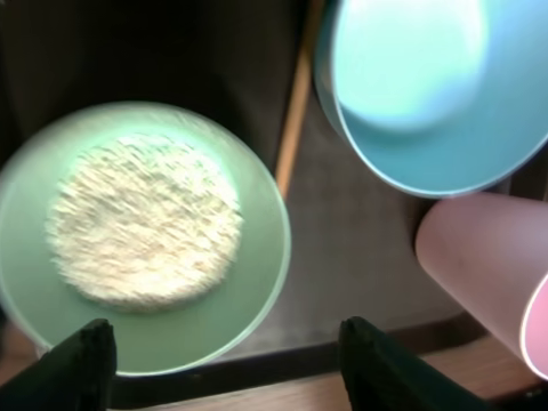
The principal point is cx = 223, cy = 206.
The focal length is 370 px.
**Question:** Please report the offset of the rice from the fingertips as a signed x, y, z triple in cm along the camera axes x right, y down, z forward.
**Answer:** (-4.0, -2.5, 9.7)

